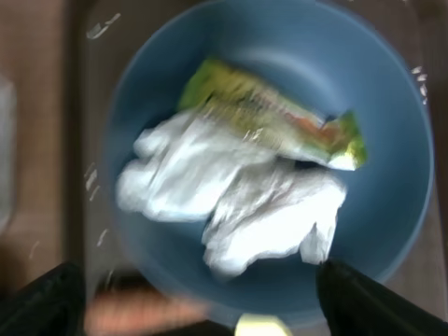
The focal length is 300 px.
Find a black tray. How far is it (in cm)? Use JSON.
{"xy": [112, 24], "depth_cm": 23.0}
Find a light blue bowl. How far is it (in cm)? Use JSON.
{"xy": [299, 41], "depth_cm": 21.2}
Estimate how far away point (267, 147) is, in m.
0.192
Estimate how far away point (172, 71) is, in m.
0.195
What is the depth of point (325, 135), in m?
0.199
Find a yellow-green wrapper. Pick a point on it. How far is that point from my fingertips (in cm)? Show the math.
Where the fingertips would meet: pixel (195, 275), depth ≈ 9.5 cm
Yellow-green wrapper: pixel (234, 98), depth ≈ 19.3 cm
Ahead = object depth − fingertip depth = 19.3 − 9.5 = 9.8 cm
Right of the fingertips ≈ 2.4 cm
Down from the fingertips ≈ -7.8 cm
Total distance = √(ahead² + right² + down²) = √(9.8² + 2.4² + (-7.8)²) = 12.8 cm
